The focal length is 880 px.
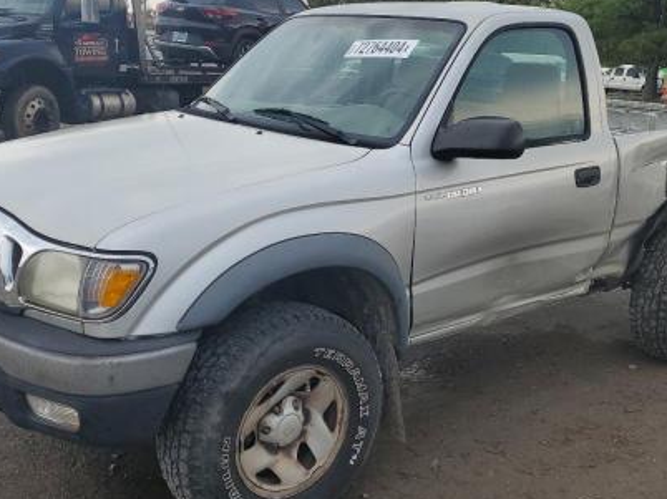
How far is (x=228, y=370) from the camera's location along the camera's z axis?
2.75 meters

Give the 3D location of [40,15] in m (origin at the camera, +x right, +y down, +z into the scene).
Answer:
(-3.80, -3.03, 11.60)

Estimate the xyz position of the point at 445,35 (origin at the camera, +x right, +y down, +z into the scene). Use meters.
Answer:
(0.46, -0.88, 3.68)

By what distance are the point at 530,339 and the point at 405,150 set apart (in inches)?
86.9

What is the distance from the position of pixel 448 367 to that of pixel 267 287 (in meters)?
1.94

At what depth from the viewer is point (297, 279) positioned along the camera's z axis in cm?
312

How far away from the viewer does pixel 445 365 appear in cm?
469

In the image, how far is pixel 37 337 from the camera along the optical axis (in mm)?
2660

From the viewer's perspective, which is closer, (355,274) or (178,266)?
(178,266)

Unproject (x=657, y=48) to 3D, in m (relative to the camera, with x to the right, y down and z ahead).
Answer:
(8.84, -5.46, 24.23)

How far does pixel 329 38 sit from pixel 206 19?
38.5 feet

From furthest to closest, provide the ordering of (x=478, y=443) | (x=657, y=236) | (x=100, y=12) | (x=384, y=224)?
1. (x=100, y=12)
2. (x=657, y=236)
3. (x=478, y=443)
4. (x=384, y=224)

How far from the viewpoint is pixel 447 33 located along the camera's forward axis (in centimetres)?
369

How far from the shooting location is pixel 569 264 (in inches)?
160

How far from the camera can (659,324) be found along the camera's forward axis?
14.8 feet

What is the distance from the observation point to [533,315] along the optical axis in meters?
5.53

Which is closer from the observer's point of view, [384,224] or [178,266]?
[178,266]

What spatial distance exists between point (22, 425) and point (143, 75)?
10.5 meters

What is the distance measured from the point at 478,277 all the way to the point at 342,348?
2.88 ft

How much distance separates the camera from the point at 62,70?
38.1ft

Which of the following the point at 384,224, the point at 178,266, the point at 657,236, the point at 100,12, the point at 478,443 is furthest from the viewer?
the point at 100,12

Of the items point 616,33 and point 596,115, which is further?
point 616,33

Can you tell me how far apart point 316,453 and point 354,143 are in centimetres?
116
